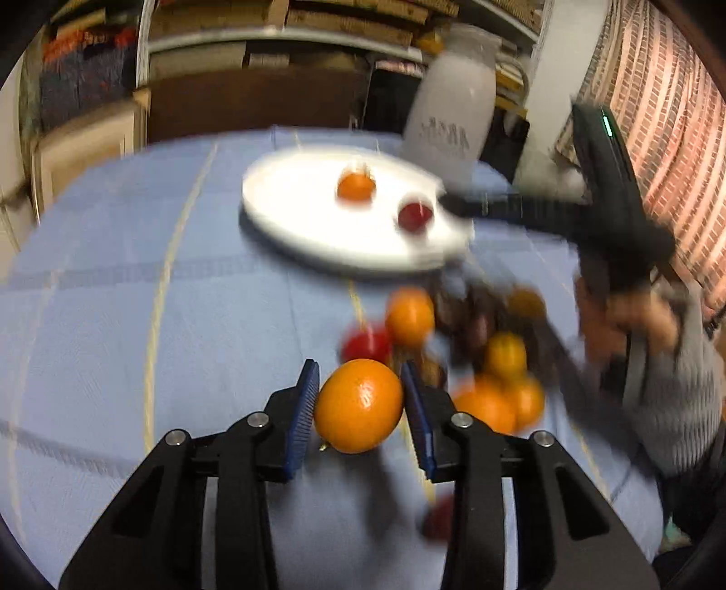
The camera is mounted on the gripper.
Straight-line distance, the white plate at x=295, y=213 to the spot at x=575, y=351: 33.9 cm.
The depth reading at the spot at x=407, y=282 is 25.0 cm.
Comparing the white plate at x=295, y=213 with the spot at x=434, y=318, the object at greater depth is the white plate at x=295, y=213.
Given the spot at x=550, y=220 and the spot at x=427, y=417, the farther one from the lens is the spot at x=550, y=220.
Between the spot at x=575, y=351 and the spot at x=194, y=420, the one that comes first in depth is the spot at x=194, y=420.
